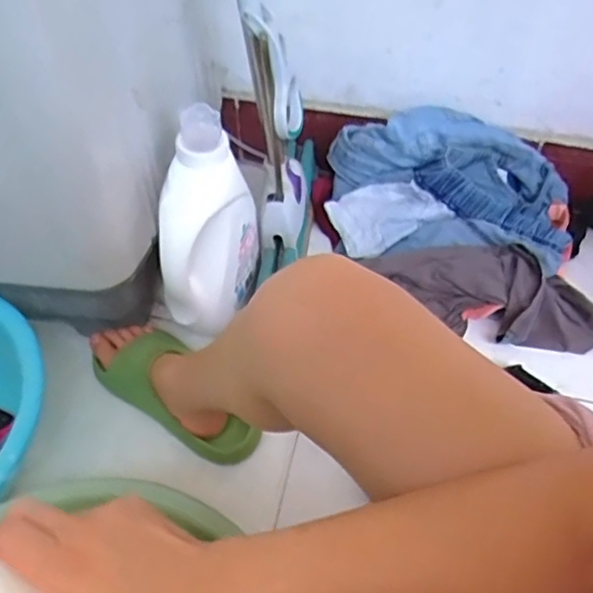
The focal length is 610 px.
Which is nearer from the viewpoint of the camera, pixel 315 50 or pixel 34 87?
pixel 34 87

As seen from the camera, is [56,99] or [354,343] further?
[56,99]

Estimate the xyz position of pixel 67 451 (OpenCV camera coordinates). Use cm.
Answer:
(-29.9, 20.2, 80.2)

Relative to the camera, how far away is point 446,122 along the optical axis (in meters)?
0.922

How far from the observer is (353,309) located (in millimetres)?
417

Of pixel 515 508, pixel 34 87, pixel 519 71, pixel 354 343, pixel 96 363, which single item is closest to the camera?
pixel 515 508

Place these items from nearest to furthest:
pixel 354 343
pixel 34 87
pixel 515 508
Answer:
pixel 515 508 → pixel 354 343 → pixel 34 87

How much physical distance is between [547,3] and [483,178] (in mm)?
247

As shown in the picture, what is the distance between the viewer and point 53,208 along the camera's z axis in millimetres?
656

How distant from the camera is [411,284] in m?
0.888

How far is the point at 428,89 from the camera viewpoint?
3.285 feet

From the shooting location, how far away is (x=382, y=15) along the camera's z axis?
917 mm

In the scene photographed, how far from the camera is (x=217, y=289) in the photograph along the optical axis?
2.602 ft

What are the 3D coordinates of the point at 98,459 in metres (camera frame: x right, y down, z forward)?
(-0.254, 0.209, 0.786)

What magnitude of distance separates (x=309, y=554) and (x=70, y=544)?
13.0 centimetres

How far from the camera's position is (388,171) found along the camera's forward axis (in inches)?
37.48

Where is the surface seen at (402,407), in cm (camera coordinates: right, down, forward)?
(7.1, 7.5, 41.5)

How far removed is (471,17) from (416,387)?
675 mm

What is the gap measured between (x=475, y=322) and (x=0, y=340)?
64.6 cm

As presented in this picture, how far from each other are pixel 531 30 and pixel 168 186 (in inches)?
22.36

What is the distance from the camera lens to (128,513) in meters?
0.354

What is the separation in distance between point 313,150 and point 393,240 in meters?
0.244

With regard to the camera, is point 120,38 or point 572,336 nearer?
point 120,38
